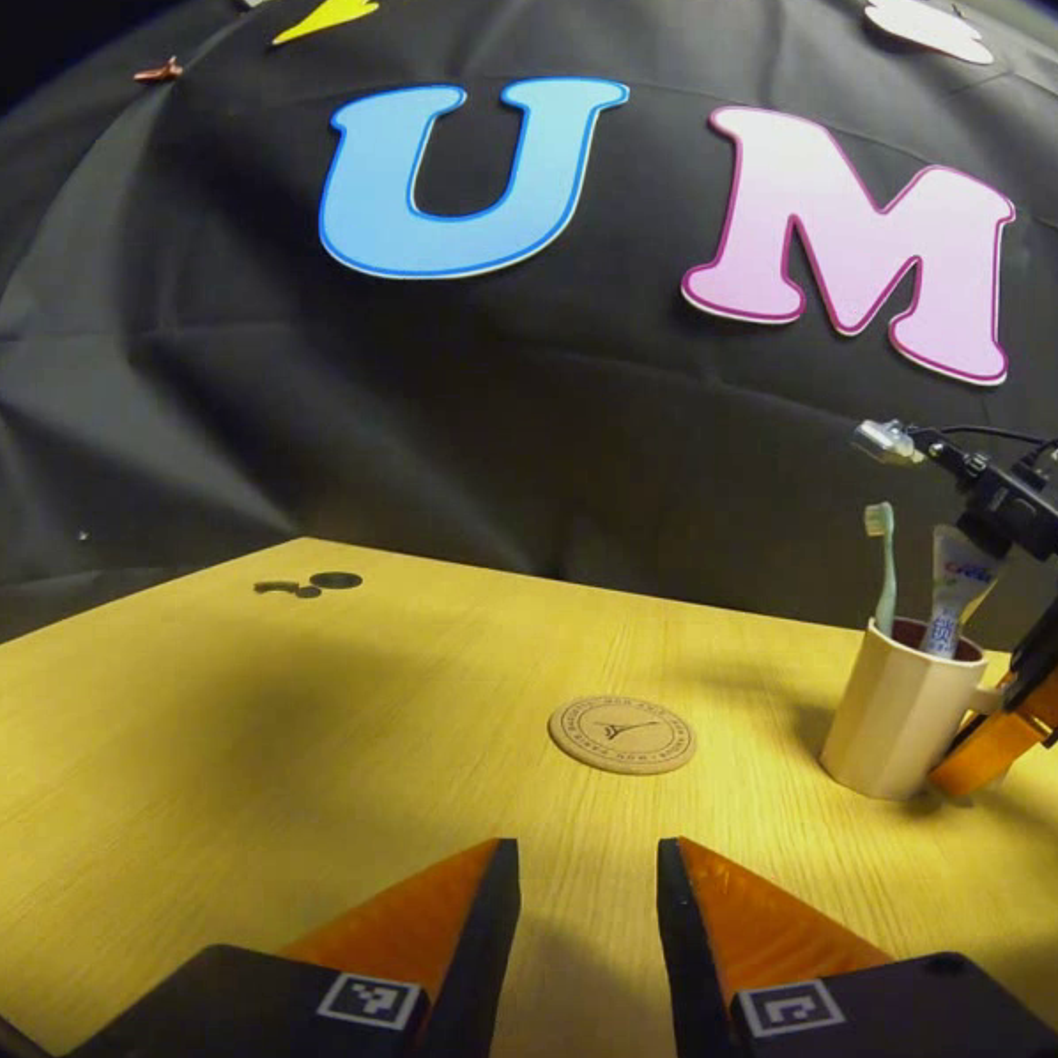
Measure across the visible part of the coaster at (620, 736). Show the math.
True size ≈ 9.2 cm
Opposite edges: (547, 726), (696, 744)
Size in the image = √((696 - 547)² + (744 - 726)²) = 150 px
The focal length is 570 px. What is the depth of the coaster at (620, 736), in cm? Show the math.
Distance from the camera = focal length · true size / size in the image = 570 · 9.2 / 150 = 35.0 cm
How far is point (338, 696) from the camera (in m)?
0.326
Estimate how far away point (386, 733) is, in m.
0.299
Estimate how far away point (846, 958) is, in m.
0.080
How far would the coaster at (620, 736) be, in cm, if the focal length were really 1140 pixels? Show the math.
Distance from the camera = focal length · true size / size in the image = 1140 · 9.2 / 150 = 69.9 cm
